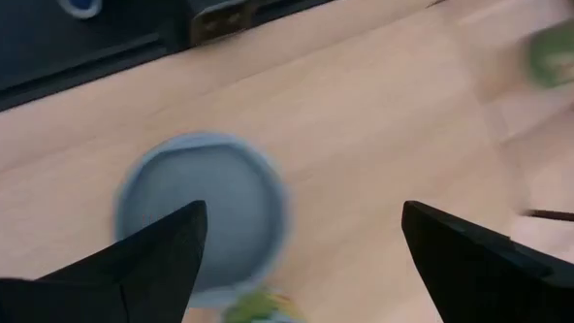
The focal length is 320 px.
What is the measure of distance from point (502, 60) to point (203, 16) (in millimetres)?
325

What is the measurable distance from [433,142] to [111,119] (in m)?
0.248

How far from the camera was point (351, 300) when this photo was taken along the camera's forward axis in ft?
0.751

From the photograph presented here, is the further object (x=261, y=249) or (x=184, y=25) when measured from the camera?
(x=184, y=25)

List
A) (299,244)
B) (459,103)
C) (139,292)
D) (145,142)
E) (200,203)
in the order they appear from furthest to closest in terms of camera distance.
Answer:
(459,103) > (299,244) > (145,142) > (200,203) > (139,292)

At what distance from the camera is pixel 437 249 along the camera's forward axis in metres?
0.088

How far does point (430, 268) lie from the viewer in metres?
0.091

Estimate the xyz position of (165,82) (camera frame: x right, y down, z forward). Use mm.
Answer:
(-92, -59, 233)

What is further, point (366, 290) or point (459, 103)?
point (459, 103)

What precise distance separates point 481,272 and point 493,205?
0.239 m

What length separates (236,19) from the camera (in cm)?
22.4

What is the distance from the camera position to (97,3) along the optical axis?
0.741 feet

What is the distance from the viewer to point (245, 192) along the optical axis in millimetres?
130

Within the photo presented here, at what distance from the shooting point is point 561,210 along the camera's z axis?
1.183 feet

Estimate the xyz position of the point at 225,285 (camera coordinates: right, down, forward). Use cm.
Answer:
(-2.4, 4.9, 12.4)

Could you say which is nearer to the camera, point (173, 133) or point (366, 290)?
point (173, 133)

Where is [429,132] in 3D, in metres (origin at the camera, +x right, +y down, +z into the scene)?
(0.115, -0.024, 0.257)

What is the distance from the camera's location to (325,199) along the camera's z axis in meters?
0.227

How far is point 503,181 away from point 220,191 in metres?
0.261

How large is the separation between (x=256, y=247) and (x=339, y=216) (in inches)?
4.47

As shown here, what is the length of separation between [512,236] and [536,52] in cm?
20.0

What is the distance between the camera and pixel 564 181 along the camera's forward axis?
0.365 metres

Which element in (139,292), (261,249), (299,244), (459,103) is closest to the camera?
(139,292)
